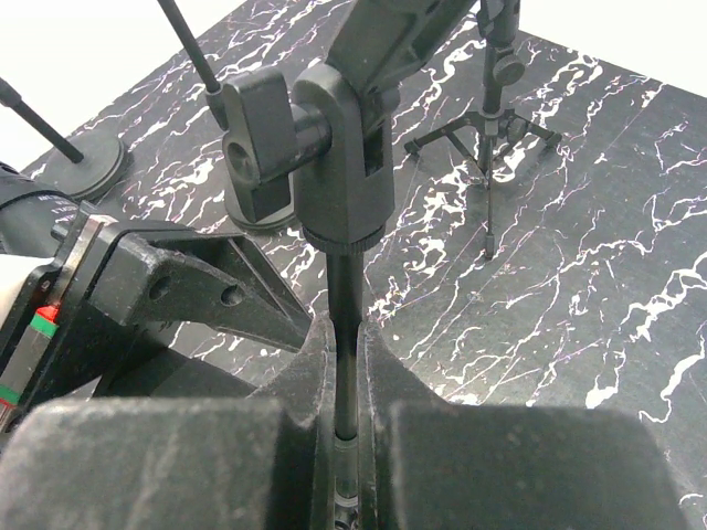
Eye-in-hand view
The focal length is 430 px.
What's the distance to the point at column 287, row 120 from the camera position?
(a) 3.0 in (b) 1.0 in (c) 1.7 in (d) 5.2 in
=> a
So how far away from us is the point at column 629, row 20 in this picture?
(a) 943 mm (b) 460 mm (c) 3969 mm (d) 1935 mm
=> b
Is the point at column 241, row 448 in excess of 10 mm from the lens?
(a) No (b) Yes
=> b
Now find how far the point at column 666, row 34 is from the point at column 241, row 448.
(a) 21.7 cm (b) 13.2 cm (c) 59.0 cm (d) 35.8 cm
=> c
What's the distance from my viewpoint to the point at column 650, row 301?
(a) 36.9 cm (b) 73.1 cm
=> a
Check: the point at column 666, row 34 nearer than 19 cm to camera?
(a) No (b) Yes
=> a
